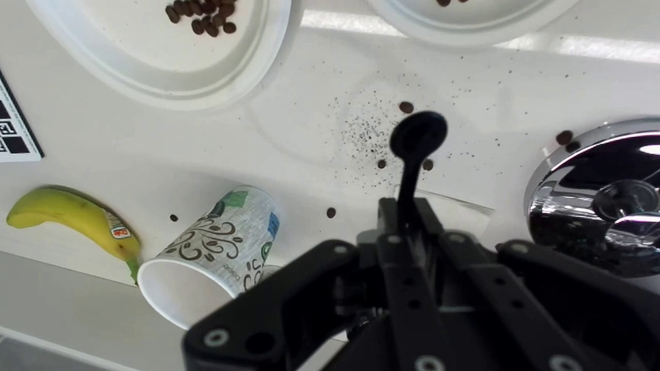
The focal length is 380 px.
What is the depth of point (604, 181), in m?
0.256
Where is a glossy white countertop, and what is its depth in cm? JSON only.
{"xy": [303, 138], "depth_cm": 31.3}
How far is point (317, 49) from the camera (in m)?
0.267
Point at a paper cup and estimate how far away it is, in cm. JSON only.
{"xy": [221, 232], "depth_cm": 29.9}
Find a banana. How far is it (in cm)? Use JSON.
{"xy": [66, 209], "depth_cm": 40.9}
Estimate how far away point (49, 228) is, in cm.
48.4
